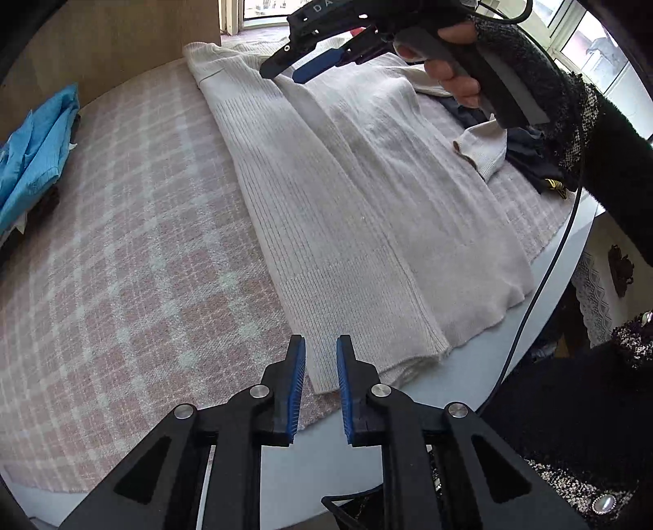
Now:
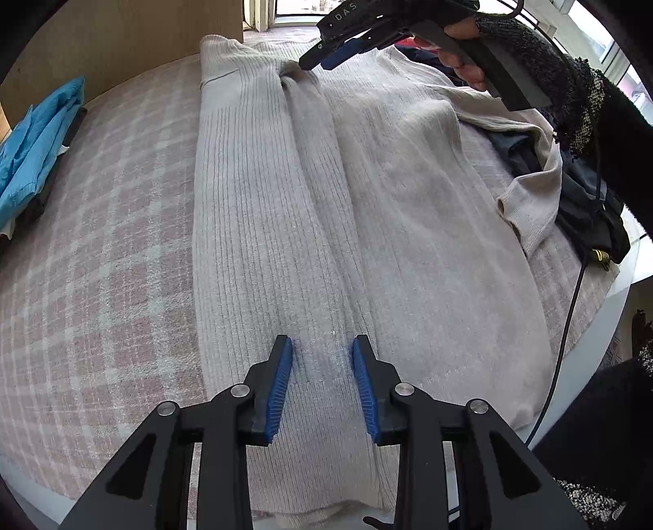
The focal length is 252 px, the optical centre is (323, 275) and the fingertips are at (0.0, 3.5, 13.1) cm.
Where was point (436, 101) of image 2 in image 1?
[395, 79]
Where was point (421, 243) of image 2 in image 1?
[402, 171]
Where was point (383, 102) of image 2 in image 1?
[354, 83]
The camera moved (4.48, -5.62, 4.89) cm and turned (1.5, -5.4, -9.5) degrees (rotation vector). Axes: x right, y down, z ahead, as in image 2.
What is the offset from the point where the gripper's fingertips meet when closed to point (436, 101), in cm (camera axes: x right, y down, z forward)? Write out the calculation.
In image 1: (395, 79)
Lens distortion: too large to triangulate
Estimated depth ≈ 20.4 cm
Right of the camera ≈ 12.3 cm
Down from the camera ≈ -19.0 cm
From the fingertips = (right, down, depth) - fingertips = (12.3, -19.0, 20.4) - (0.0, 3.5, 13.1) = (12.3, -22.5, 7.3) cm
Between the fingers? no
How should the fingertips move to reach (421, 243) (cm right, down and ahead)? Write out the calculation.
In image 1: (402, 171)
Lens distortion: too large to triangulate
Estimated depth ≈ 16.5 cm
Right of the camera ≈ 6.8 cm
Down from the camera ≈ -2.3 cm
From the fingertips = (right, down, depth) - fingertips = (6.8, -2.3, 16.5) - (0.0, 3.5, 13.1) = (6.8, -5.8, 3.4) cm
Between the fingers? no
